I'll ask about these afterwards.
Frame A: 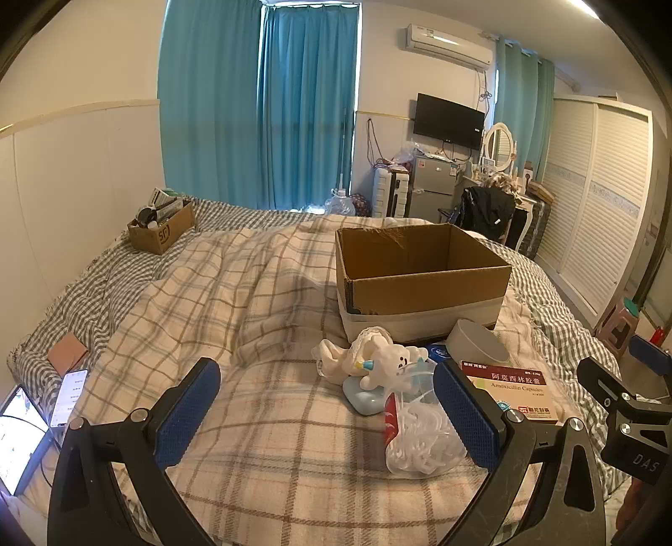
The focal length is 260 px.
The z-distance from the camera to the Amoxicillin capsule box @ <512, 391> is 0.181 meters.
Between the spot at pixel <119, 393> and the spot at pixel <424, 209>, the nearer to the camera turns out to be the spot at pixel <119, 393>.
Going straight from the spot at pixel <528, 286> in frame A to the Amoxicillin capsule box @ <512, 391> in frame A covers 0.571 meters.
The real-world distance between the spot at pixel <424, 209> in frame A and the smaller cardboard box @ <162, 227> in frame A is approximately 2.140 meters.
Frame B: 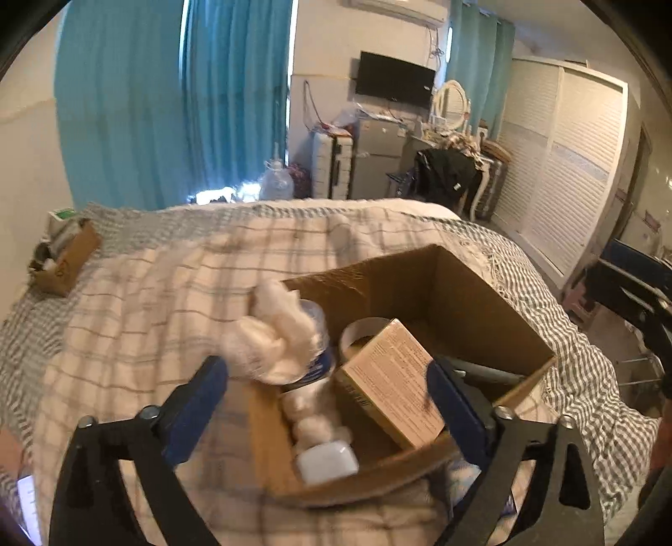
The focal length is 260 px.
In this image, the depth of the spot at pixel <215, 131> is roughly 1.887 meters.
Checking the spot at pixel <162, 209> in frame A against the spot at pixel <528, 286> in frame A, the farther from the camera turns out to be the spot at pixel <162, 209> in frame A.
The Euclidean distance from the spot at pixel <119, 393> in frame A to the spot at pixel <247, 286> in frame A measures 0.319 meters.
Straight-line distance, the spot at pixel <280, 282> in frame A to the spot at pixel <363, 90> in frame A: 2.443 meters.
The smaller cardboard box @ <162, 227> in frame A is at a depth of 0.671 meters.
